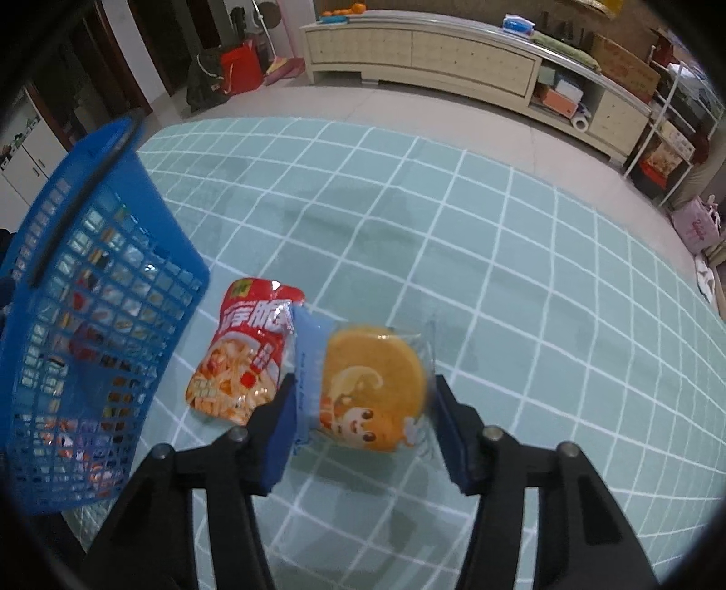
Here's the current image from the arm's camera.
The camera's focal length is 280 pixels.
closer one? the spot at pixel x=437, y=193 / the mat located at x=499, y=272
the mat located at x=499, y=272
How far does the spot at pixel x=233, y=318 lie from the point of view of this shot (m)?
0.155m
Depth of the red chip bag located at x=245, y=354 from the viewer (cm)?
14.5cm
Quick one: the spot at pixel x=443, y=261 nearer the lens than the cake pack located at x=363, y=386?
no
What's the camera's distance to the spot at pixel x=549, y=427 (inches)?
5.0in
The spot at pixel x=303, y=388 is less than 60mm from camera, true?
no
